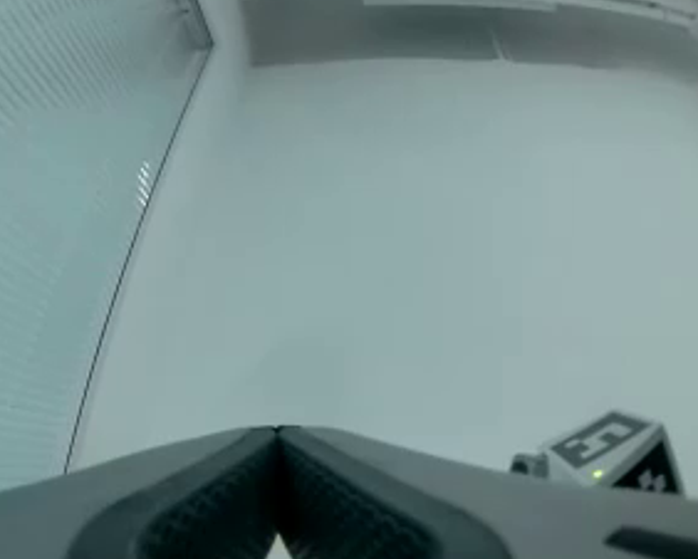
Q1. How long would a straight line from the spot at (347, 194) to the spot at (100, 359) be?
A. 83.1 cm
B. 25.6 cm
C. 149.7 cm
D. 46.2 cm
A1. A

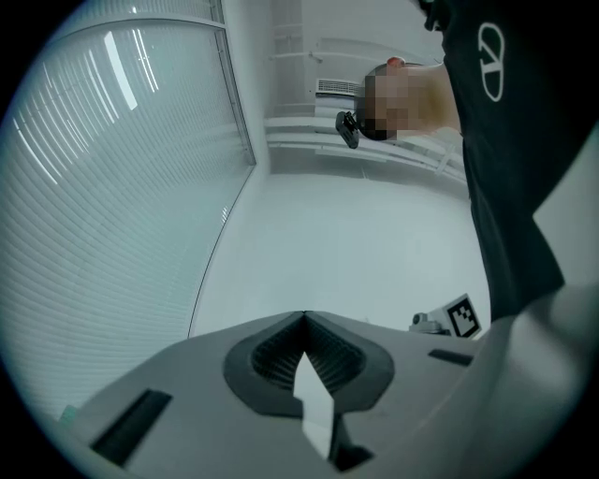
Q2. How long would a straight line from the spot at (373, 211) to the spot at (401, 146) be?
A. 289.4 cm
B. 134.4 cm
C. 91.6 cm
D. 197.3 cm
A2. C

